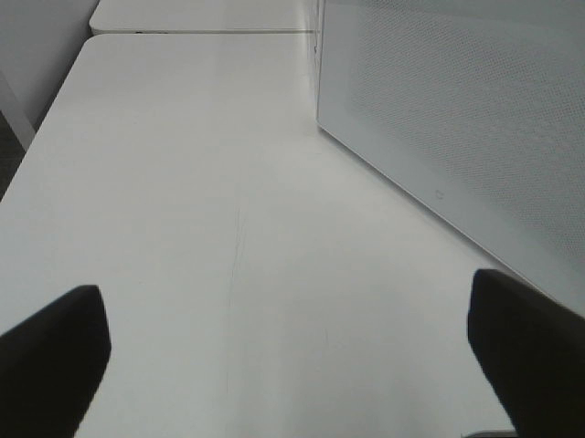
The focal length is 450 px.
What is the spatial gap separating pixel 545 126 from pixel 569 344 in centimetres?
27.5

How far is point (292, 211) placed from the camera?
0.469 m

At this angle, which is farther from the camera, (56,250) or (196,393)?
(56,250)

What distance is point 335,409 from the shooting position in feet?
1.119

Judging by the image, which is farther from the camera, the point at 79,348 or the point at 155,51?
the point at 155,51

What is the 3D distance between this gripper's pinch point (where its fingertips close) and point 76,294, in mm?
53

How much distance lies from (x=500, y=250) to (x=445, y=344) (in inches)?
4.11

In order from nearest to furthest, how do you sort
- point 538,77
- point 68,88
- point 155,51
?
1. point 538,77
2. point 68,88
3. point 155,51

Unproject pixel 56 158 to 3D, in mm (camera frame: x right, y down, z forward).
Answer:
(-270, -47, 524)

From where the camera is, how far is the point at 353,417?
338 millimetres

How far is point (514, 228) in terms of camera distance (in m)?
0.383

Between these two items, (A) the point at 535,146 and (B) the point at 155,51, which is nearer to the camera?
(A) the point at 535,146

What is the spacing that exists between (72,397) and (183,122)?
0.490 m

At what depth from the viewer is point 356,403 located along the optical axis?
0.343 m

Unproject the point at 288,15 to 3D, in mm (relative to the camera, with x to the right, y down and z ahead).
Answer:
(-4, -298, 737)

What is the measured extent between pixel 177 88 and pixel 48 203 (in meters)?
0.226

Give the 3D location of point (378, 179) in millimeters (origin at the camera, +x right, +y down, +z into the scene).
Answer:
(97, -22, 498)

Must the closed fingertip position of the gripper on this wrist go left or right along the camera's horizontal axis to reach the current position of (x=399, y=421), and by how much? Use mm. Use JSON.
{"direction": "right", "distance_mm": 80}

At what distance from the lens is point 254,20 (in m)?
0.729

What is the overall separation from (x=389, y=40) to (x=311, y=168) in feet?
0.556

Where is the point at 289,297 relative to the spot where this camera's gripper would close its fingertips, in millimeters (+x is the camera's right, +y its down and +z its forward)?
(-1, 56, 283)

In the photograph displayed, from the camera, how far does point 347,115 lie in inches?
19.17

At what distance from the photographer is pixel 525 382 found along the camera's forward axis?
0.322 feet

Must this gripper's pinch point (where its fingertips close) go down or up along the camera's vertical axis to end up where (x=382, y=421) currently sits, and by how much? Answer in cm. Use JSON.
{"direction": "down", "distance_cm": 13.2}

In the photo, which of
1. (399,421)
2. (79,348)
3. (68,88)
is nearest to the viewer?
(79,348)

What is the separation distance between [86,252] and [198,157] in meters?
0.160

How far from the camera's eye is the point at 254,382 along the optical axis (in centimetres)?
35.4
